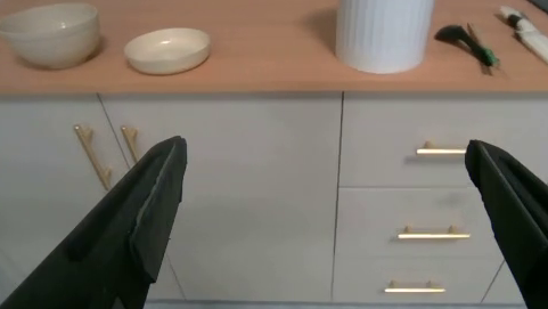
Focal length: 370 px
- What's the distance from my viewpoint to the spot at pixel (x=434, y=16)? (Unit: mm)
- 698 millimetres
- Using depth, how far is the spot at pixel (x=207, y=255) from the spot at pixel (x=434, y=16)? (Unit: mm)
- 690 millimetres
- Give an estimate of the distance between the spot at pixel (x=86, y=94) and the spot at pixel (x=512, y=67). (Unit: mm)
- 647 millimetres
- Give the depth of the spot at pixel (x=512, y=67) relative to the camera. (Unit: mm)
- 538 millimetres
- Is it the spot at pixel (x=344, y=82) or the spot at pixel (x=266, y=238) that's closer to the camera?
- the spot at pixel (x=344, y=82)
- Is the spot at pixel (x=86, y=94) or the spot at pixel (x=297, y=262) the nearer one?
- the spot at pixel (x=86, y=94)
